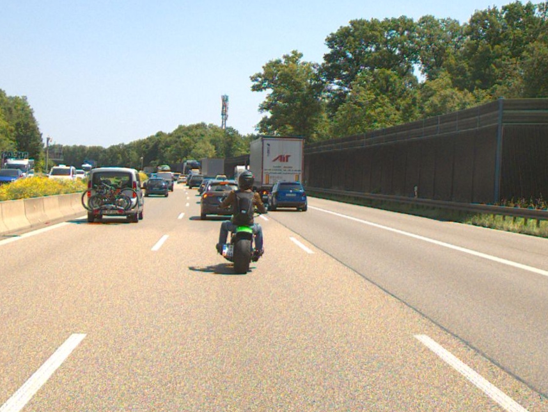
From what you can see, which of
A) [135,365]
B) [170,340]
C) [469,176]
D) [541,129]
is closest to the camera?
[135,365]

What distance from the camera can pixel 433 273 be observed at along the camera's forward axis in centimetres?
1754

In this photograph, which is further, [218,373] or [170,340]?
[170,340]

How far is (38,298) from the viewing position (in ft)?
42.9

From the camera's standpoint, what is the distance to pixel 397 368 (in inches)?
340

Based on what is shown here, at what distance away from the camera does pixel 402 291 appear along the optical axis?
14690mm

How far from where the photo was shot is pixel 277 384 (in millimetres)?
7758

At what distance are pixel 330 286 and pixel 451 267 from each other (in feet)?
14.4

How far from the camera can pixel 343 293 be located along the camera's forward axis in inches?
563

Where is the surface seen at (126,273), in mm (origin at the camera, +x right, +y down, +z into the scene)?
(-2385, 1035, 16667)

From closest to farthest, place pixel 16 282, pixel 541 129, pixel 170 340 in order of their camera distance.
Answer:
1. pixel 170 340
2. pixel 16 282
3. pixel 541 129

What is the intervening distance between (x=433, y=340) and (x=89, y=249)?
13372 mm

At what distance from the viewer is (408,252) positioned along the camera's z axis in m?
22.4

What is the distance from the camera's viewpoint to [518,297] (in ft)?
46.1

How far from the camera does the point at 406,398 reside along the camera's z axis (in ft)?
24.4

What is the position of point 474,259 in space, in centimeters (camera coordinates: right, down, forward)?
(399, 102, 2067)

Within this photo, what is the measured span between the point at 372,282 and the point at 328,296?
7.17 ft

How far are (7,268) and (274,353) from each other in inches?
371

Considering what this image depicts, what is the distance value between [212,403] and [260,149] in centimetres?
5563

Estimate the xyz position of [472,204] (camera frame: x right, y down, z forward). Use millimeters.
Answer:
(8033, -90, 42039)

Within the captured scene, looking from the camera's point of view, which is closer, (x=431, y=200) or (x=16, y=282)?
(x=16, y=282)

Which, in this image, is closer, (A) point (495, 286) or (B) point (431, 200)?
(A) point (495, 286)

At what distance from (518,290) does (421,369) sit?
22.2ft
